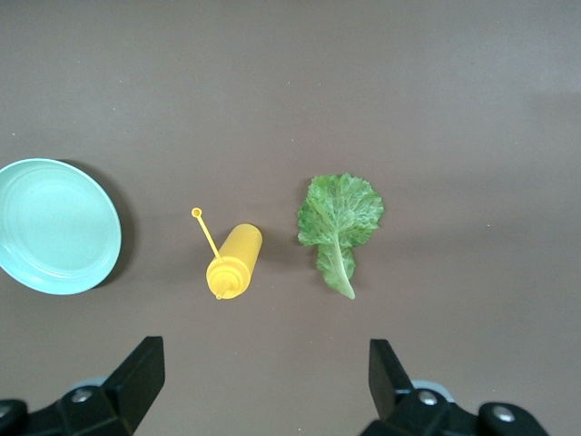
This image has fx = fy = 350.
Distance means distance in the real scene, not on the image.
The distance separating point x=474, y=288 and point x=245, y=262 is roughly 36.0cm.
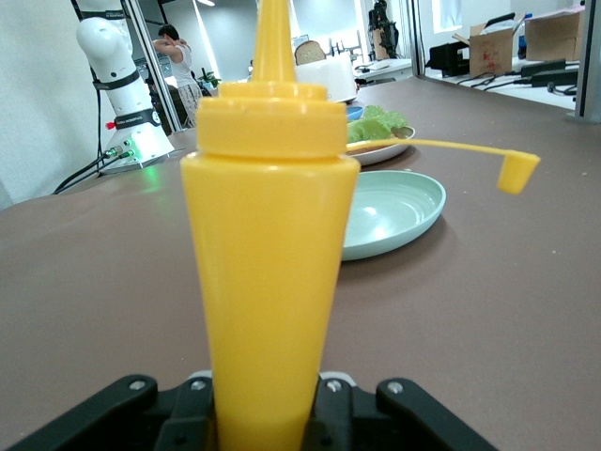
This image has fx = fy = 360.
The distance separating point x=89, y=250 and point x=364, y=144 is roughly 45.7cm.
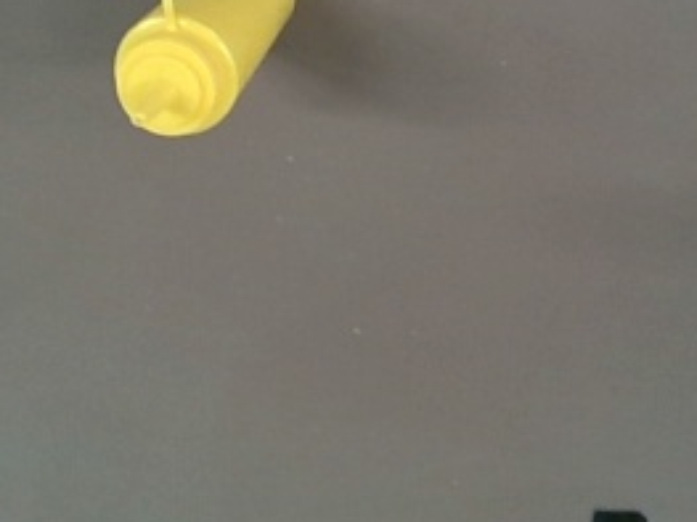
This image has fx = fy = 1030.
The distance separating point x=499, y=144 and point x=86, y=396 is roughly 29.8cm.
